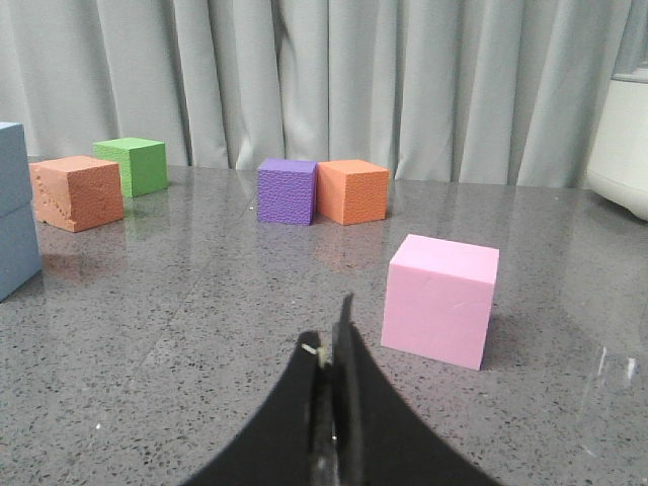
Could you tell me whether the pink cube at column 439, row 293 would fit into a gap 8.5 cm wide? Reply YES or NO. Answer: YES
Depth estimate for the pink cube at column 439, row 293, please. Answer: Estimated at 29.9 cm.
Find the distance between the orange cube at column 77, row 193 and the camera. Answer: Somewhere near 48.6 cm.
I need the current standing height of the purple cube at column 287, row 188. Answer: It's 5.9 cm tall.
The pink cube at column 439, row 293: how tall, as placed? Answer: It stands 6.0 cm high.
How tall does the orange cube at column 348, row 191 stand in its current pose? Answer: It stands 5.8 cm high.
